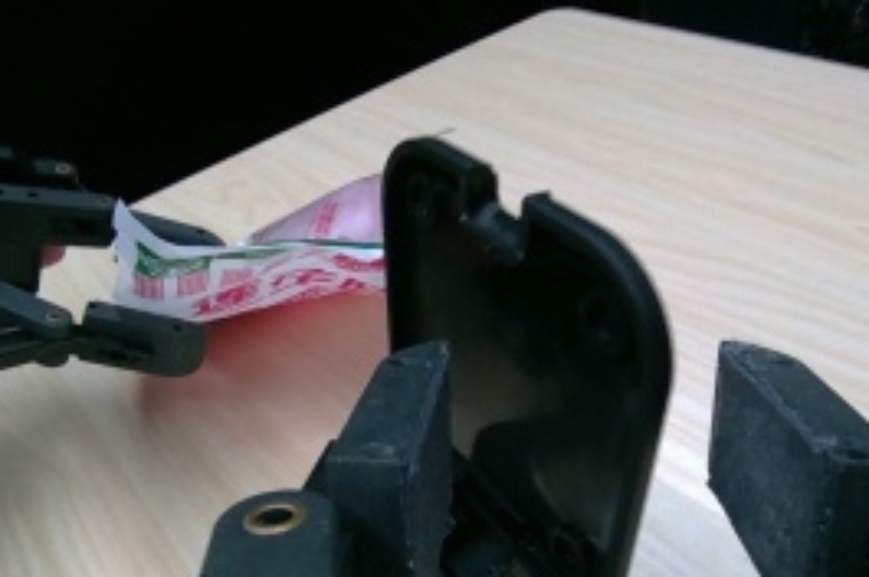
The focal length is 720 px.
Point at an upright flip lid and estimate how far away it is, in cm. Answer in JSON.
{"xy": [536, 368], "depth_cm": 11.7}
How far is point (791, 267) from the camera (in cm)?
33.4
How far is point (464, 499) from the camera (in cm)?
15.3
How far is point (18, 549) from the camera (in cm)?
27.3
